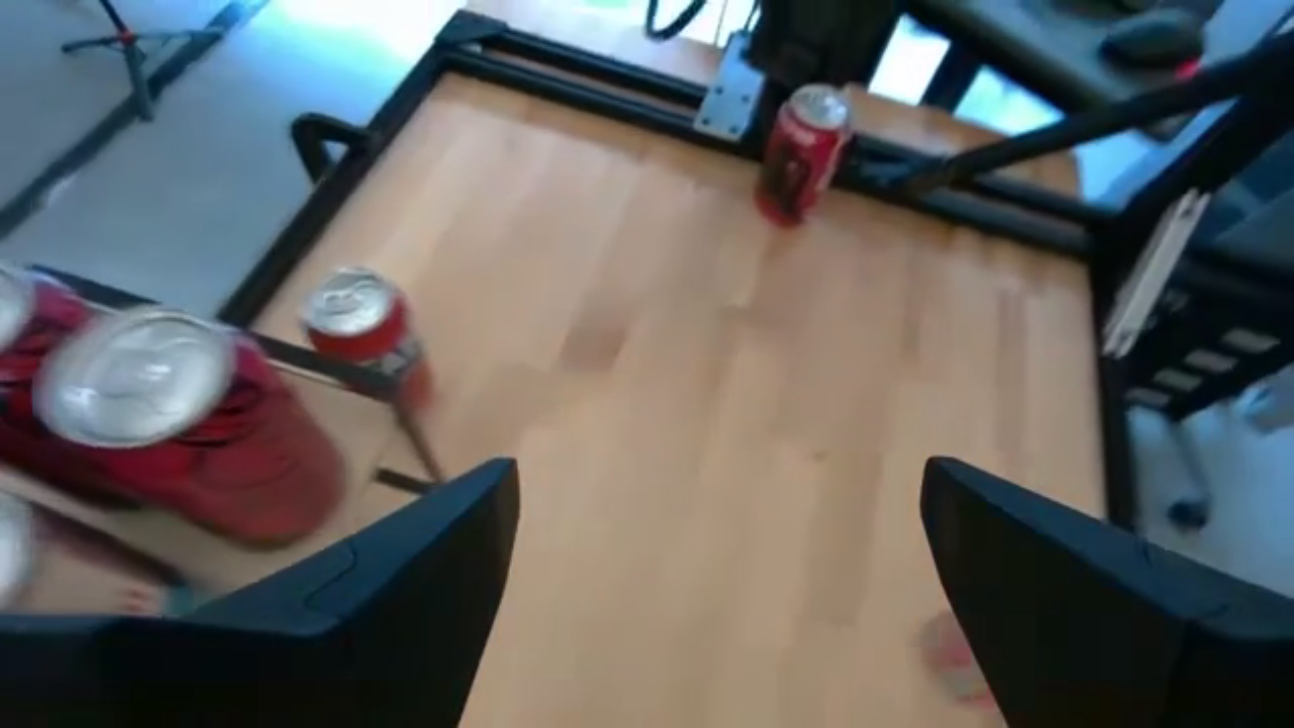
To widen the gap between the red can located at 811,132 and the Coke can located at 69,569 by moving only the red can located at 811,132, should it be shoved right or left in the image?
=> Right.
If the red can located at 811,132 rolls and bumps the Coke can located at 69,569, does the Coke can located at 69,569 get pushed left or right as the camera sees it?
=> Left.
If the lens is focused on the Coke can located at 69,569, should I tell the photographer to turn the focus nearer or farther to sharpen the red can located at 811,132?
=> Farther.
